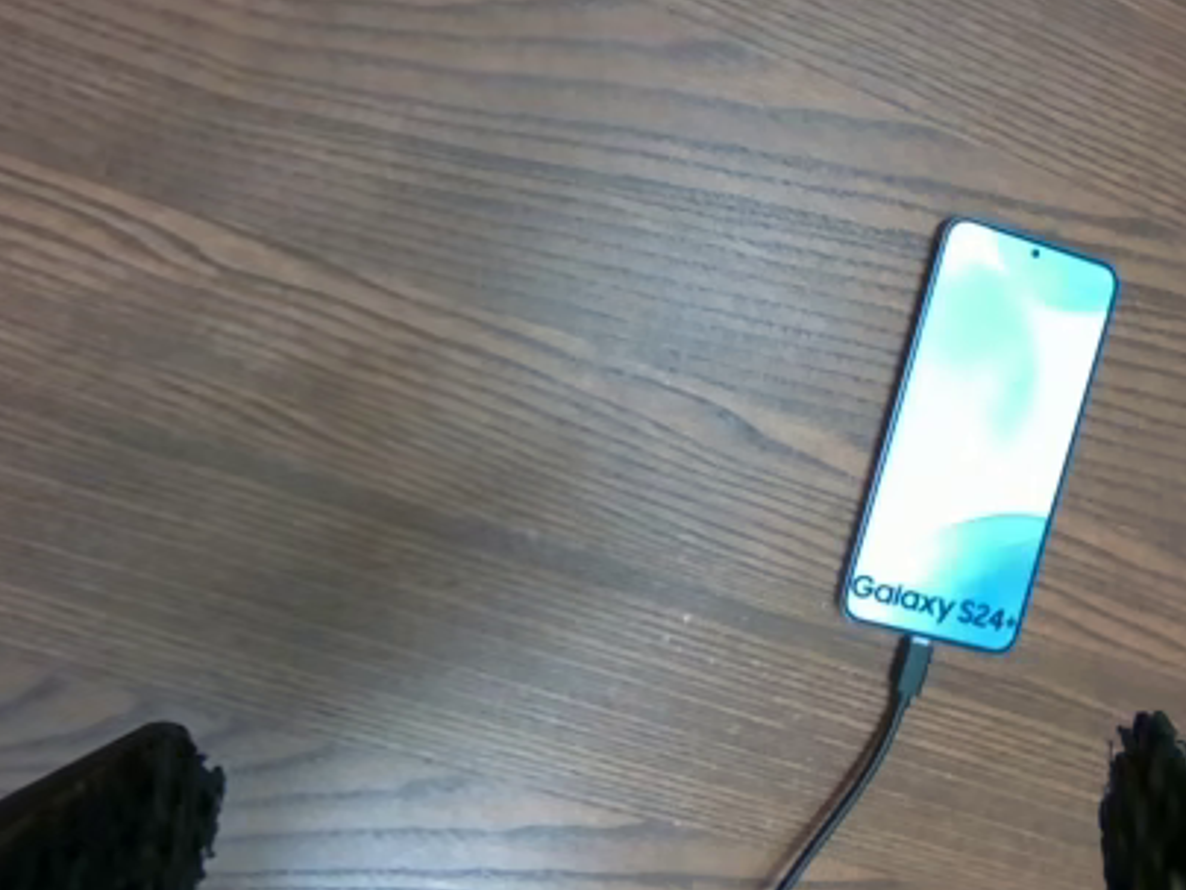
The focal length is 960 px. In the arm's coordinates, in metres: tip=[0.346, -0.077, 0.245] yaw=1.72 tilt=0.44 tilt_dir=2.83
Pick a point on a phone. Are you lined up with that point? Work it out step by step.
Phone: pixel (1017, 295)
Spot straight below the gripper: (525, 488)
Gap right in the picture ≈ 0.184 m
Gap up in the picture ≈ 0.072 m
Picture right, in the arm's axes = (cos(yaw), sin(yaw)) = (cos(1.72), sin(1.72)) = (-0.149, 0.989)
Picture up, in the arm's axes = (-sin(yaw), cos(yaw)) = (-0.989, -0.149)
Move = gap right · picture right + gap up · picture up = 0.184 · (-0.149, 0.989) + 0.072 · (-0.989, -0.149) = (-0.099, 0.171) m
New position = tip + move = (0.346, -0.077) + (-0.099, 0.171) = (0.247, 0.094) m
Length of the move = √((-0.099)² + 0.171²) = 0.198 m
Lined up (within 0.02 m)? 0.198 ≥ 0.02, so no
